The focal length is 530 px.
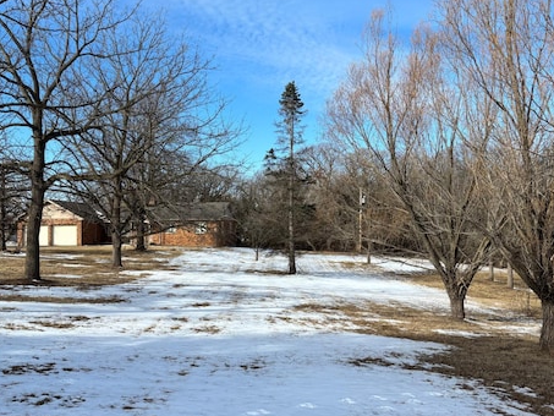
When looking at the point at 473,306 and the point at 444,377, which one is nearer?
the point at 444,377

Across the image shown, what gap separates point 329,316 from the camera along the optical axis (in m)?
14.3

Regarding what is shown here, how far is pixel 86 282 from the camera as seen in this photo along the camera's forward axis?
18403 mm

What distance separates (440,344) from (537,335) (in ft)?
13.3

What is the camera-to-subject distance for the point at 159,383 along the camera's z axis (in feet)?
21.2

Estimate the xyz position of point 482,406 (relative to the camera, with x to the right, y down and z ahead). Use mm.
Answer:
(2474, 2395, 6284)

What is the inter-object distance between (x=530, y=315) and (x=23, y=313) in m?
16.1

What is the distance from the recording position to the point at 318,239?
4709cm

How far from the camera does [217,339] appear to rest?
982 centimetres

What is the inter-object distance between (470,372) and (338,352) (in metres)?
2.19

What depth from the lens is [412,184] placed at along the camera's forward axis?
568 inches

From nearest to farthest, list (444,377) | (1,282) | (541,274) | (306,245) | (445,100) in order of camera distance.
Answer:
(444,377) → (541,274) → (445,100) → (1,282) → (306,245)

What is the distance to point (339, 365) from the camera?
8.20 m

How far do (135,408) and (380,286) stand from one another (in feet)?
69.5

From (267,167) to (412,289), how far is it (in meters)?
13.1

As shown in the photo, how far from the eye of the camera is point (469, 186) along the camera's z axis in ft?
42.8

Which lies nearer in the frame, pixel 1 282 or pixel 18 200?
pixel 1 282

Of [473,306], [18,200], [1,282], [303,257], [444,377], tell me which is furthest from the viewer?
[303,257]

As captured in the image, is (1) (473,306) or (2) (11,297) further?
(1) (473,306)

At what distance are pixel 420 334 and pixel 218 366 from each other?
237 inches

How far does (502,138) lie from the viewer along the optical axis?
9.53 m

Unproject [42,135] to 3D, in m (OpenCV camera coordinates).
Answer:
(-6.88, -2.12, 15.59)

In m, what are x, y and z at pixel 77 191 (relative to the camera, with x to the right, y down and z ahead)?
(-6.28, -0.51, 16.70)
